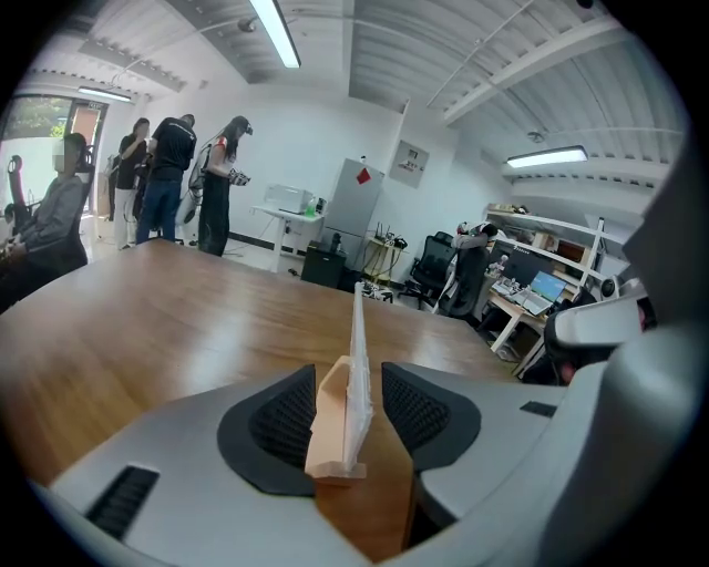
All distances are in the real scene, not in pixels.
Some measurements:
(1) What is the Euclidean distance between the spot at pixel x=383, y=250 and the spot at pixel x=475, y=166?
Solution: 2.38 m
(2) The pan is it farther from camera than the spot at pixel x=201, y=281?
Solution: This image doesn't seem to have a pan in it.
